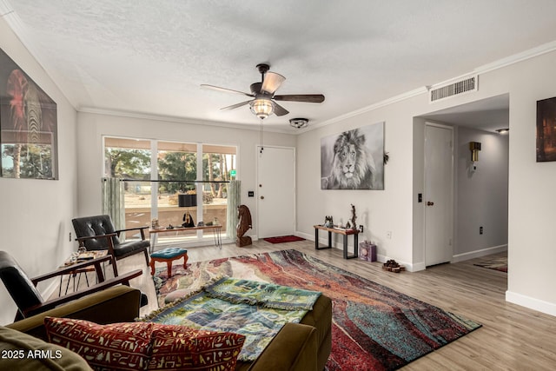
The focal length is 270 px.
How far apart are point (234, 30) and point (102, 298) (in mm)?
2209

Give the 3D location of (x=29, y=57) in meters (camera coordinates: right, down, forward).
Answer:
(-2.37, -1.22, 2.59)

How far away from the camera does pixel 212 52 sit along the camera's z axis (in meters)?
2.72

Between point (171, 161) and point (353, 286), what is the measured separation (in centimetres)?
405

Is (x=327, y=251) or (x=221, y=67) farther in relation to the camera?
(x=327, y=251)

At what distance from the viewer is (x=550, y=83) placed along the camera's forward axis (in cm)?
257

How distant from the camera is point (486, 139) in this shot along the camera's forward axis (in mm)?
4816

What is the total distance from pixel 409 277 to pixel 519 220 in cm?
143

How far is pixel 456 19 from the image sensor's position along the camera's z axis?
218 cm

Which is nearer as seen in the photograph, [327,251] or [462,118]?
[462,118]

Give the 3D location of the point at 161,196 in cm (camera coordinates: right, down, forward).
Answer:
(-225, 22, 525)

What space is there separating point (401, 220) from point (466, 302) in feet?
4.62

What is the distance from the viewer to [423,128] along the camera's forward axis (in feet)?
13.1

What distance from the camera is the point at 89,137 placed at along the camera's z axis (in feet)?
15.4

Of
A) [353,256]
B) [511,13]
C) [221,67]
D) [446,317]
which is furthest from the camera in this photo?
[353,256]

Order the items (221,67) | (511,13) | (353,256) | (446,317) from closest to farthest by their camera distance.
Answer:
(511,13) → (446,317) → (221,67) → (353,256)

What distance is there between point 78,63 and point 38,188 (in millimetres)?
1398

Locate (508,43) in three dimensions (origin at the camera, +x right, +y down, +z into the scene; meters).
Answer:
(2.16, -1.33, 2.54)

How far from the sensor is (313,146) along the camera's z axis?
6.08 m

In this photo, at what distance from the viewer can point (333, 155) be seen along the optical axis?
5402 millimetres

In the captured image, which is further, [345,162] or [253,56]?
[345,162]

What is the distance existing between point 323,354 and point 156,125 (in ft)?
16.3

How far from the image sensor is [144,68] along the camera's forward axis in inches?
121
